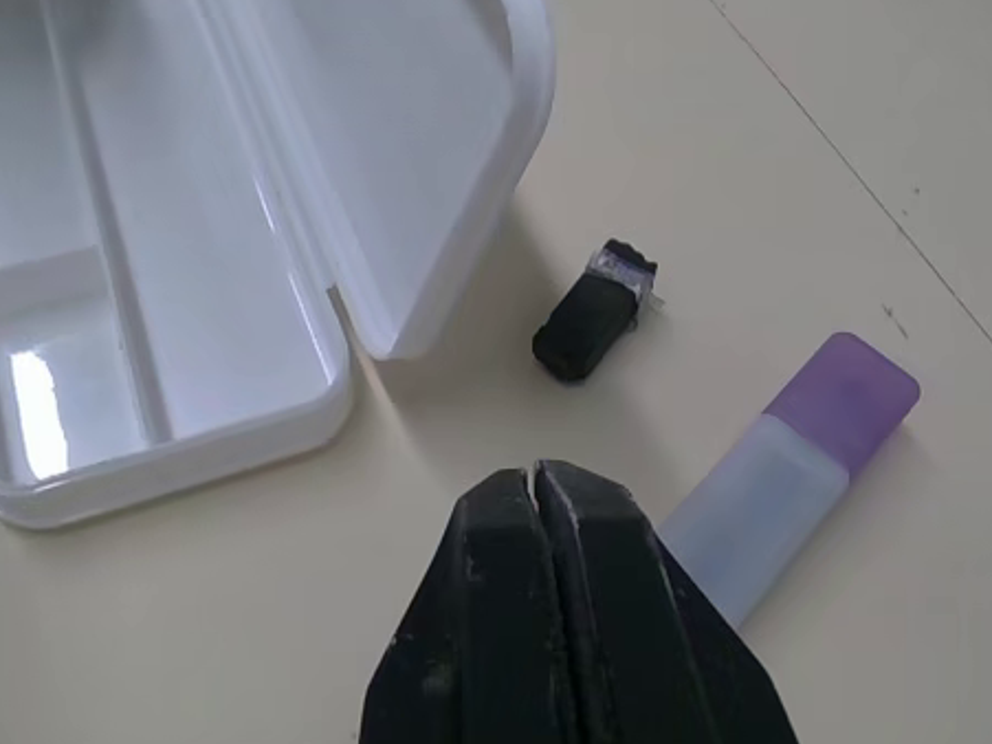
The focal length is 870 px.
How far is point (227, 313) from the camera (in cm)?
21.8
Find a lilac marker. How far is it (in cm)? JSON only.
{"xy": [762, 502], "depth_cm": 19.5}
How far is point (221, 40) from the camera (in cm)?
26.9
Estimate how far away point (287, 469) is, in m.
0.201
